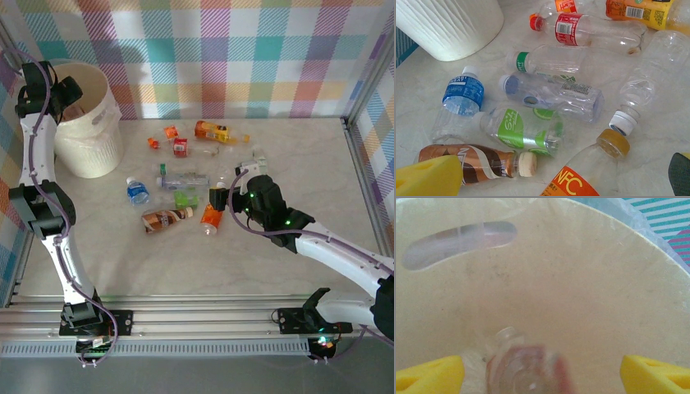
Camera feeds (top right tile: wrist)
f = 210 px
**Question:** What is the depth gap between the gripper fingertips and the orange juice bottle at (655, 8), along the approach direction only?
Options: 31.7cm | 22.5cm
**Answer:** 31.7cm

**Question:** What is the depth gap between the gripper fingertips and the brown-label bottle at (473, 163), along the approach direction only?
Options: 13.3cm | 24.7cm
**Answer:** 13.3cm

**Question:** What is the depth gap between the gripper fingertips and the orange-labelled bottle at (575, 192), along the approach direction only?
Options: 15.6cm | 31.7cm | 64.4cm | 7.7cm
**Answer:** 7.7cm

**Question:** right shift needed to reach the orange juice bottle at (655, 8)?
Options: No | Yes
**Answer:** Yes

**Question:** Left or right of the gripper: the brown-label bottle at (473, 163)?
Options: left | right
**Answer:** left

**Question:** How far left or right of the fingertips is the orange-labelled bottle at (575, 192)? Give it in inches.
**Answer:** Right: 0.5in.

